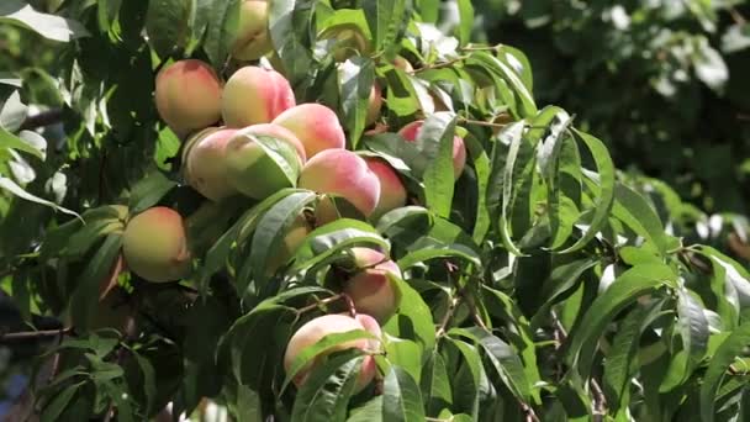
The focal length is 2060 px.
Query: So how far away from us is the green leaf at column 602, row 193 in this picture? Report lengths in feet. A rough figure will do.
Result: 6 feet
Query: What's the depth to the ripe peach at column 332, row 328? Report lengths in feet. A rough figure will do.
Result: 5 feet
Query: Which is the more faraway one, the spot at column 413, row 62 or the spot at column 375, row 351?
Result: the spot at column 413, row 62
